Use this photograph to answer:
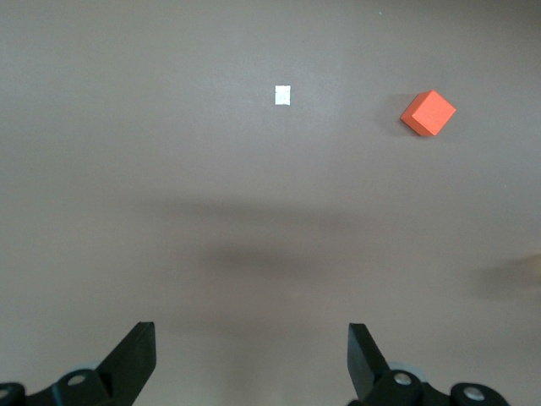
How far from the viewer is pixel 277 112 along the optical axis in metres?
0.531

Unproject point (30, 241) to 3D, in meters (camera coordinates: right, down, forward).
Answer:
(-0.424, 0.061, 0.568)

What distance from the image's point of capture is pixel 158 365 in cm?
62.1

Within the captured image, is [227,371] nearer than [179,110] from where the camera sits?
No

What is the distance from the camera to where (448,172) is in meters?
0.555

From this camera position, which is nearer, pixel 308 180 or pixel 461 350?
pixel 308 180

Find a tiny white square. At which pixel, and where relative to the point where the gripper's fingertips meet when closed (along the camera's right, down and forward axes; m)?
(283,96), offset (0.027, -0.240, 0.362)

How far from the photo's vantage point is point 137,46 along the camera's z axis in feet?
1.665

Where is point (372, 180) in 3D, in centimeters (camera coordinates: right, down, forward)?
(16.9, -4.4, 55.6)

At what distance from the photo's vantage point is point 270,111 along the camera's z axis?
1.740 ft

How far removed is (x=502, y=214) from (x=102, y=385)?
65.5 centimetres

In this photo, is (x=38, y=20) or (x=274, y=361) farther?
(x=274, y=361)

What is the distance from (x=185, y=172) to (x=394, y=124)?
1.164 feet

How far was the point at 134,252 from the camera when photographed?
57.5cm

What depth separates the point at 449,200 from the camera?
56.5cm

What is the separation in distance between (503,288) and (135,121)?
2.345 ft

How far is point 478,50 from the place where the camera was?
516 mm

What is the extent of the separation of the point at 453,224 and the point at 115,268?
0.604 metres
